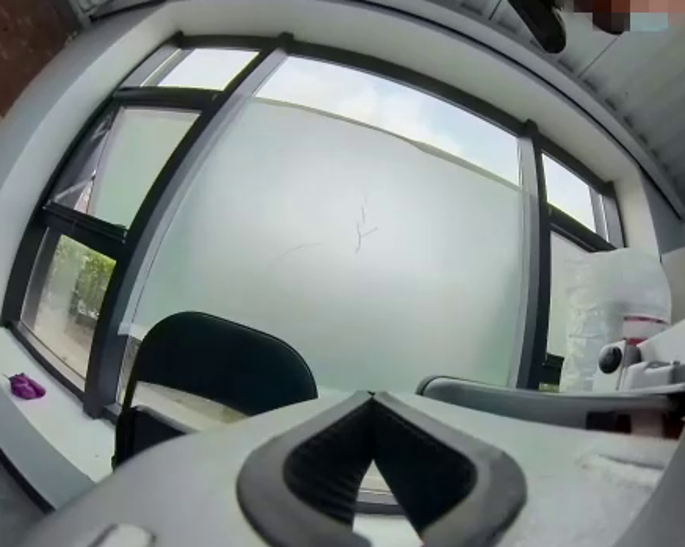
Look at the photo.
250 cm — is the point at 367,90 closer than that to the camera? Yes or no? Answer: Yes
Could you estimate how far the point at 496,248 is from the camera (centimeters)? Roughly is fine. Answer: 94 cm
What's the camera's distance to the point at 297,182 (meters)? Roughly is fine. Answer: 0.95 m
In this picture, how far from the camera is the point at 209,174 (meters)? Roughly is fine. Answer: 0.94 m
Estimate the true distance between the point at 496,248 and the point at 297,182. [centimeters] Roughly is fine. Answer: 92 cm
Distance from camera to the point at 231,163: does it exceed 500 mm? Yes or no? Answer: Yes
